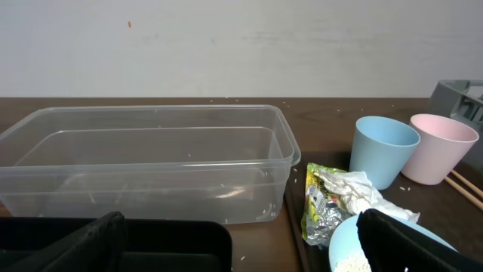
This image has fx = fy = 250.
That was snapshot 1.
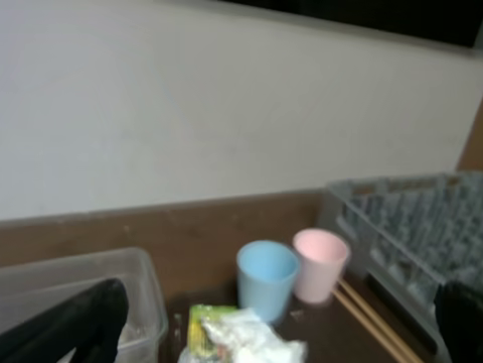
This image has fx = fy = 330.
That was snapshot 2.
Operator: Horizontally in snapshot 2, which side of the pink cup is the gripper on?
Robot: left
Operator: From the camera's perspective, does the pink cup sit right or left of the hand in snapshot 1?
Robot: right
